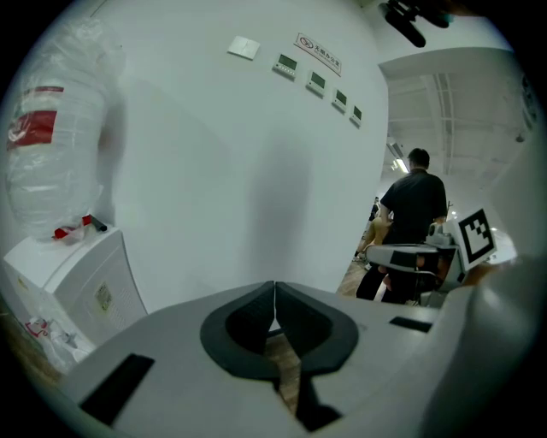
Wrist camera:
[request] Check: the spot at (388, 180) nearer than 200 cm to camera?
[reply] No
[request] If you measured straight from the spot at (200, 176) to the spot at (188, 257) with a ruler, what would you get? Use a full sentence.
[reply] The direct distance between the spot at (200, 176) and the spot at (188, 257) works out to 26.6 cm.
[request] Find out if the spot at (241, 146) is farther than 20 cm from the camera
[reply] Yes
[request] How distant is the spot at (241, 146) from the spot at (238, 131)? Use a full sentence.
[reply] From the spot at (238, 131) to the spot at (241, 146) it is 4.7 cm.
